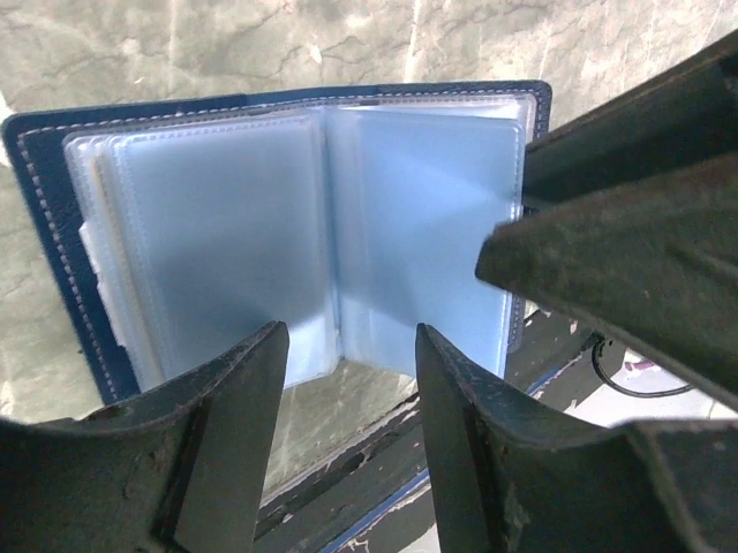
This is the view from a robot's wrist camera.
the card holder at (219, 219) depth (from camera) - 4.9 inches
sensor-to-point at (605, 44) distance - 8.5 inches
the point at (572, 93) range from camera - 8.5 inches
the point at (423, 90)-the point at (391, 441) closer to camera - the point at (423, 90)
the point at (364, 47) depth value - 5.8 inches
